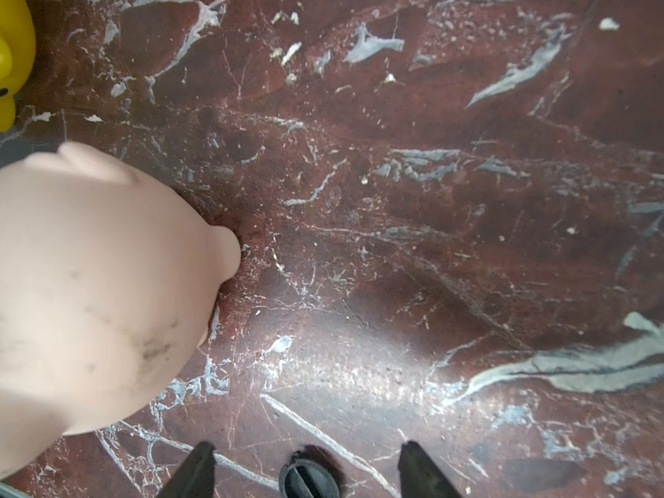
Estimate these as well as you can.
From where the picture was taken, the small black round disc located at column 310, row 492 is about 6.9 inches away.
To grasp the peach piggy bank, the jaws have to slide left.
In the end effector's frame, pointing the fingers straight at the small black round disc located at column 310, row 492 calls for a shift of 0.1 inches right and 3.5 inches down.
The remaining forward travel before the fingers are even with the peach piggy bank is 1.1 inches.
